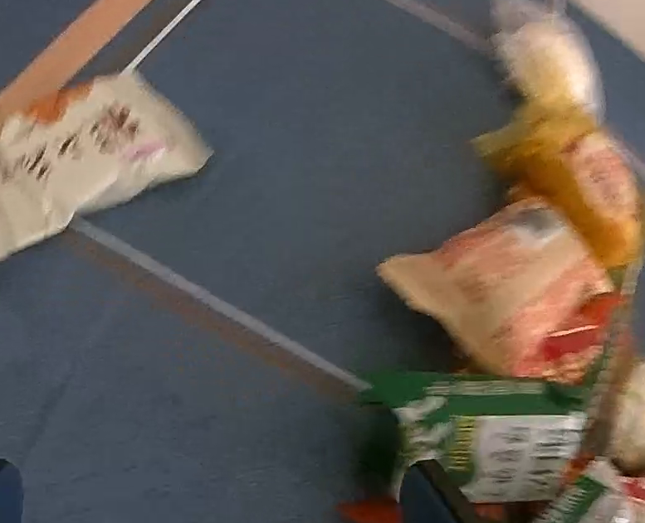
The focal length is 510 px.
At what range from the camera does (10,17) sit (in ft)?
0.692

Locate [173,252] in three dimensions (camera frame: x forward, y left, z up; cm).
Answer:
(18.9, 5.7, 0.4)

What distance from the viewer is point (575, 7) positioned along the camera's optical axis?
35.9cm

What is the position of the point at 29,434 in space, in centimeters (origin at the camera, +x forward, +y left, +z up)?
(14.9, 10.1, -6.0)

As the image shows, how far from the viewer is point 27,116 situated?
18.1cm

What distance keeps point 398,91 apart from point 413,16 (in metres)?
0.070

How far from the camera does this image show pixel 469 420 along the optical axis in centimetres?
15.3

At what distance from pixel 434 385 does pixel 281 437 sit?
0.190 feet

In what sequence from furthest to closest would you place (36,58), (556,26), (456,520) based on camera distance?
(556,26) → (36,58) → (456,520)

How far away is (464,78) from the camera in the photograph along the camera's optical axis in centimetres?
27.2

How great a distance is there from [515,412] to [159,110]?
0.566ft

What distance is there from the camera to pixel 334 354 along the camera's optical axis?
193 millimetres

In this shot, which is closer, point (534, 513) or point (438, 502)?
point (438, 502)

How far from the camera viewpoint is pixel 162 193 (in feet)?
0.644

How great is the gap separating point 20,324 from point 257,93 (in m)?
0.145

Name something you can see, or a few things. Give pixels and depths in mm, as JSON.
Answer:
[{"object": "white packet", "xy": [78, 156], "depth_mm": 175}]

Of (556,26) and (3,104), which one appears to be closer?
(3,104)

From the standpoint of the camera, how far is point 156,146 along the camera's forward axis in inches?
7.27
